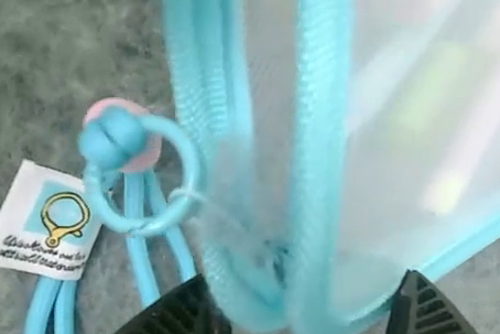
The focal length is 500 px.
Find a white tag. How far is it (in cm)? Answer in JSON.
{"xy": [44, 230], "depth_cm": 14.4}
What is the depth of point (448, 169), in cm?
19.7
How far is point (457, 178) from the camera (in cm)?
19.9
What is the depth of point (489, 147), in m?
0.210
